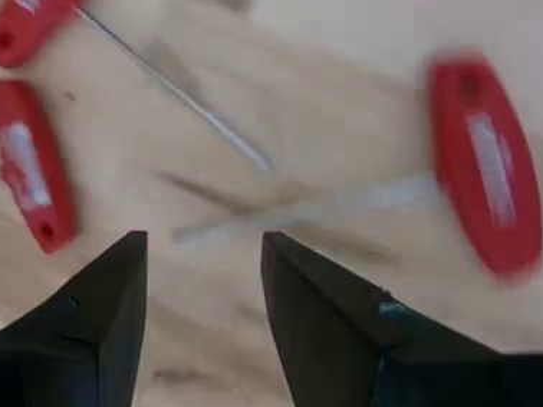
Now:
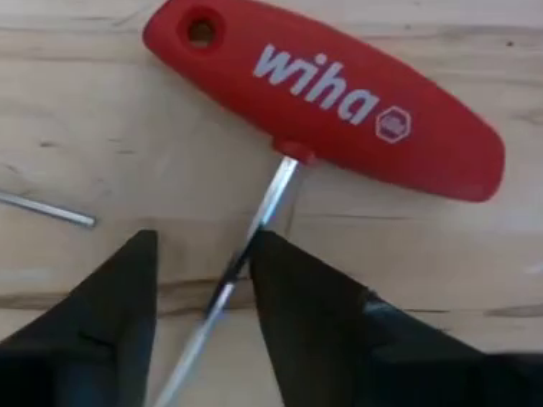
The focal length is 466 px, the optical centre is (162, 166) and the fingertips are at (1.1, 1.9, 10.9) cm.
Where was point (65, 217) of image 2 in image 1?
[250, 157]
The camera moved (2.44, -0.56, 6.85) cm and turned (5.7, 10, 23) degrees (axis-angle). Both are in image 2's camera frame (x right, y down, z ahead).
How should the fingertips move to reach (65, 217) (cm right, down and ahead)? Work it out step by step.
In image 1: (250, 157)
Lens distortion: small
Without the rotation = (250, 157) rotated by (-5.7, -10, -23) degrees = (169, 185)
Disparity in x = 169 - 65 = 104 px
Pixels from centre = 169 - 162 = 7 px
Depth = (focal length * move right - pixels from centre * move ahead) / disparity = (466 * 2.44 - 7 * 6.85) / 104 = (1137.04 - 47.95) / 104 = 1089.09 / 104 = 10.5 cm
Right of the camera = (x - centre x) * depth / focal length = (65 - 162) * 10.5 / 466 = -2.2 cm
Down from the camera = (y - centre y) * depth / focal length = (217 - 166) * 10.5 / 466 = 1.1 cm
Offset = (right, down, depth) - fingertips = (-2.2, 1.1, 10.5) - (1.1, 1.9, 10.9) = (-3.3, -0.8, -0.4) cm
Would the fingertips close on that exact spot? maybe
